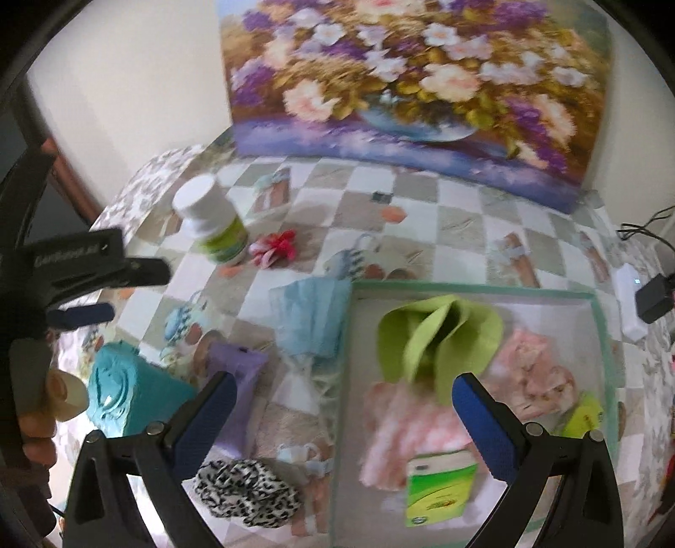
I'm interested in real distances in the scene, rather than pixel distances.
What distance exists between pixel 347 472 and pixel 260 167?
43.8 cm

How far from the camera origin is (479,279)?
0.248 m

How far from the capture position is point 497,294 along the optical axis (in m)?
0.220

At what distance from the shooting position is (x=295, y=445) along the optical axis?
7.54 inches

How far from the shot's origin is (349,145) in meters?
0.346

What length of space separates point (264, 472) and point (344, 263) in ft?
0.702

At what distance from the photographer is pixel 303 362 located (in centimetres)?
21.2

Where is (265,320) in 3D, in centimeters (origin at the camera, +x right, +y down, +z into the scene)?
(-7.6, 2.4, 24.9)

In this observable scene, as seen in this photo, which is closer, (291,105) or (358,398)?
(358,398)

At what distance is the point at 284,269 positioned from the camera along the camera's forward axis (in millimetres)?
275

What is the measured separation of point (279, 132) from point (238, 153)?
10.0 cm

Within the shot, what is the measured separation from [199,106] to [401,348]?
62.6 cm

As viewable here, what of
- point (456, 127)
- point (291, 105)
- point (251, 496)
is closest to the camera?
point (251, 496)

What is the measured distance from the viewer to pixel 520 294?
0.215 m

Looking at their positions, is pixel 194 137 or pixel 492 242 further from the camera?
pixel 194 137

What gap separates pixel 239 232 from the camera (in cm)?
25.9

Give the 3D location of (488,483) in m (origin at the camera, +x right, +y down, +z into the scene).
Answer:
(0.127, 0.163, 0.154)

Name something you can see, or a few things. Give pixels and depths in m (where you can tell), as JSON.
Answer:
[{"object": "teal box", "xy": [127, 396]}, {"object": "leopard-print scrunchie", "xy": [249, 489], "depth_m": 0.152}, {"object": "red-pink hair tie", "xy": [274, 249]}, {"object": "checkered tablecloth", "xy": [422, 198], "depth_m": 0.308}, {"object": "white-lidded jar", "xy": [211, 219], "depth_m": 0.220}, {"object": "flower painting", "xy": [422, 84], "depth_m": 0.244}]
